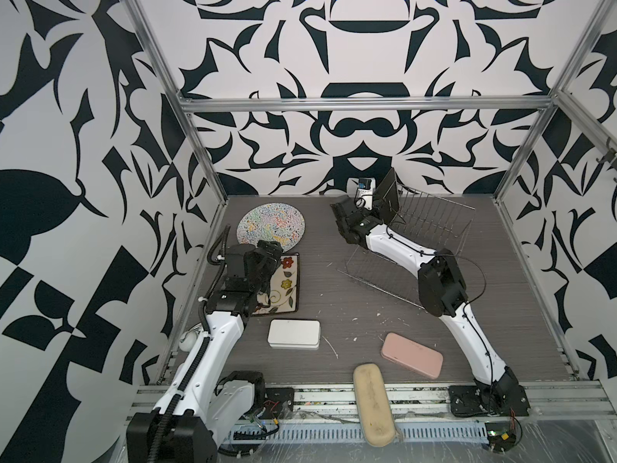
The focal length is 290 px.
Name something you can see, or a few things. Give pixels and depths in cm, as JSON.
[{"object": "white rectangular case", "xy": [284, 334], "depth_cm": 81.7}, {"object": "pink rectangular case", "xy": [426, 360], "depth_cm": 80.2}]
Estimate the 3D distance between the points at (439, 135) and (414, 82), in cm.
23.0
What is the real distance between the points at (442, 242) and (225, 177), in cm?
90.7
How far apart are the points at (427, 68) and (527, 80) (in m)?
0.326
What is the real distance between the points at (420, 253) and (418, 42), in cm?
62.1
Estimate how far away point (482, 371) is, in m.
0.653
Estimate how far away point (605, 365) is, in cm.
76.7
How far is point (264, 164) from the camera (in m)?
1.170
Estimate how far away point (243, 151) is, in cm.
112.2
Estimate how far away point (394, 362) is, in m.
0.807
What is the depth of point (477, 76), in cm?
91.8
